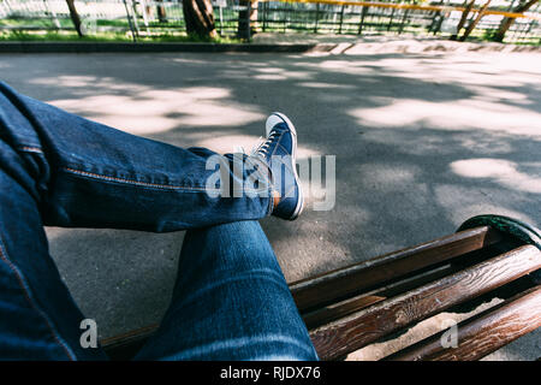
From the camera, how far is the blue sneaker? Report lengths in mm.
678 mm
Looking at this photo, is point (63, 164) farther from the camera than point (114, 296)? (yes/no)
no
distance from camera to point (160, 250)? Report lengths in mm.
675 mm
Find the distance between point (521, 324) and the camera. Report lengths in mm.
365 mm
